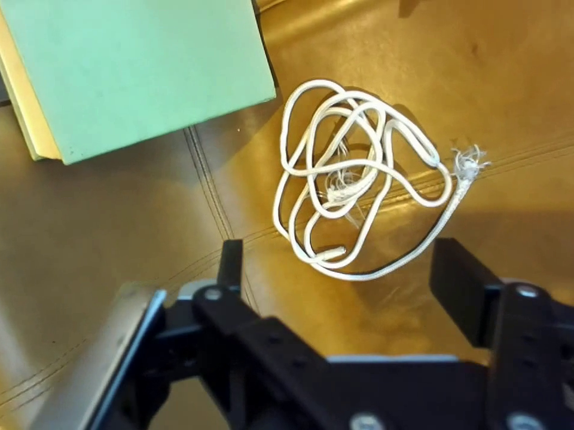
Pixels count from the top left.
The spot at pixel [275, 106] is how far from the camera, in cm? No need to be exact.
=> approximately 45 centimetres
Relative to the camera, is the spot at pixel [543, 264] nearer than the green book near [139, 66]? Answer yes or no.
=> no
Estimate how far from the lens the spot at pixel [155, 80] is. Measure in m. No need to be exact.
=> approximately 0.32 metres
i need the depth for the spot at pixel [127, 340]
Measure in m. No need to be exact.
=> approximately 0.10 metres
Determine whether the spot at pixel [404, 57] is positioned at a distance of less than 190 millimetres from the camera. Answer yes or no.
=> no
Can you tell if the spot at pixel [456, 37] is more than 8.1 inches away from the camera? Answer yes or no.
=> yes
